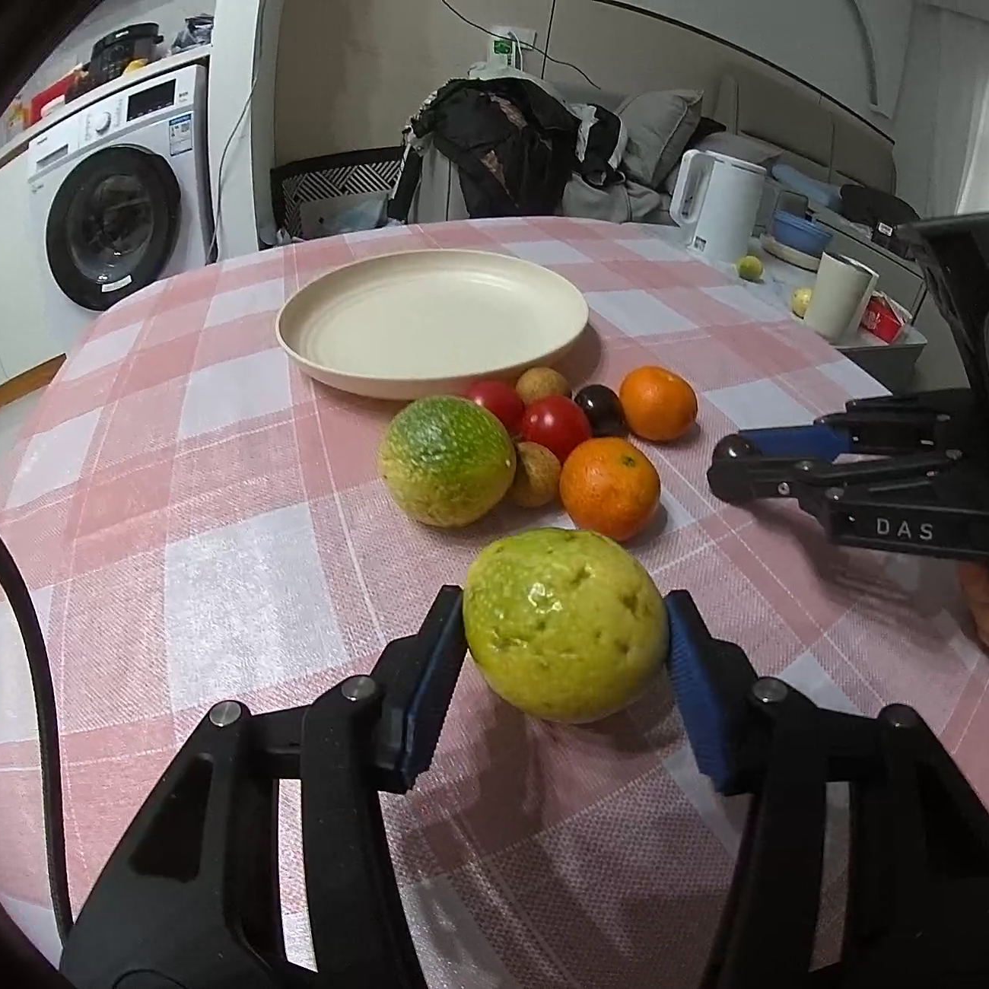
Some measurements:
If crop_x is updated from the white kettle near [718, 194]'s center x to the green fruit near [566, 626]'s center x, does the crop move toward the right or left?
Left.

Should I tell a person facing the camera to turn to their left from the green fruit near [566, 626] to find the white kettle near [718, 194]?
Yes.

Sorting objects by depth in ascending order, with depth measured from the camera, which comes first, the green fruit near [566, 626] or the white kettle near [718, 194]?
The green fruit.

